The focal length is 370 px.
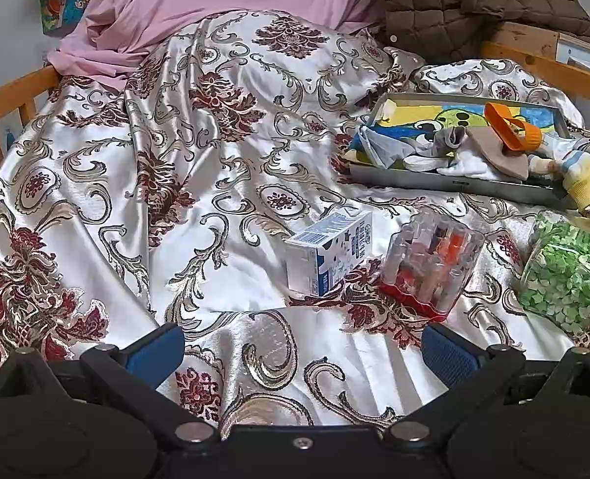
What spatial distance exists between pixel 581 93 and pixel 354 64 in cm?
51.4

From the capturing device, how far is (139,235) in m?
0.339

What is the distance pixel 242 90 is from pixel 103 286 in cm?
53.4

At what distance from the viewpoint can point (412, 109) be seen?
0.674 meters

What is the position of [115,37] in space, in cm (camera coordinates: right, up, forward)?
(-47.3, 52.6, 77.3)

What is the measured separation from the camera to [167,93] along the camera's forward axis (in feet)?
2.117

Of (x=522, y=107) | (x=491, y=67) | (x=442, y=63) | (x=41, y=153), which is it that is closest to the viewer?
(x=41, y=153)

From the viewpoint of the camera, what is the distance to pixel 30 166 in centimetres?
35.6

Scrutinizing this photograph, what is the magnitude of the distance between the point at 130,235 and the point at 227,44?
601 mm

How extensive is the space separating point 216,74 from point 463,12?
2.170ft

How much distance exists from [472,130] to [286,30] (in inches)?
21.84

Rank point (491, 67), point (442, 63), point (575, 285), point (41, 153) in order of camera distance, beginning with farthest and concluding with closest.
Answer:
point (442, 63) → point (491, 67) → point (41, 153) → point (575, 285)

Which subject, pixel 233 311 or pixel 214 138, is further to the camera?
pixel 214 138

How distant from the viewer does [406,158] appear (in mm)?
513

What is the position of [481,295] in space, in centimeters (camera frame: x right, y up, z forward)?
(18.6, -5.6, 33.1)

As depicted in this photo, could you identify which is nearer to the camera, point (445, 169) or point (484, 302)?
point (484, 302)

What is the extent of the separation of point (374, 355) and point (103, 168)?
0.367m

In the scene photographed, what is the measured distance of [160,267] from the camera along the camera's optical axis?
35.4cm

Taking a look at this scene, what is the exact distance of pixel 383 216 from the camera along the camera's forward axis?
17.74 inches

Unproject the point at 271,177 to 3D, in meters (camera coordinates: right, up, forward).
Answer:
(-0.034, 0.090, 0.530)

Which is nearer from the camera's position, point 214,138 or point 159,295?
point 159,295

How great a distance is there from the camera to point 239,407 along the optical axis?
0.203 m

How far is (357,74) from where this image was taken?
0.751m
